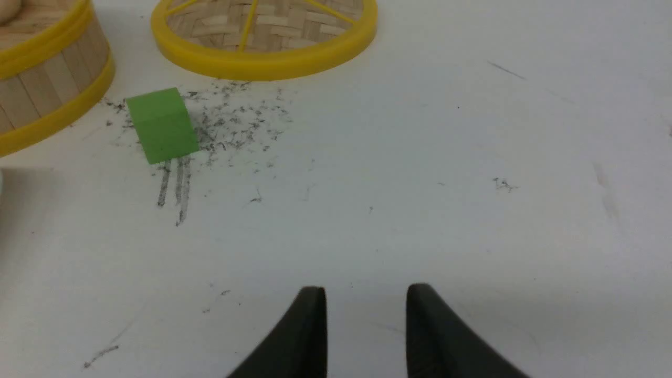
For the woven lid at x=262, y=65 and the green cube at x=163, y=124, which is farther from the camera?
woven lid
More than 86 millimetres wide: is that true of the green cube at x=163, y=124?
nope
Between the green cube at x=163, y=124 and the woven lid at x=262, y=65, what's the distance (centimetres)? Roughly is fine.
11
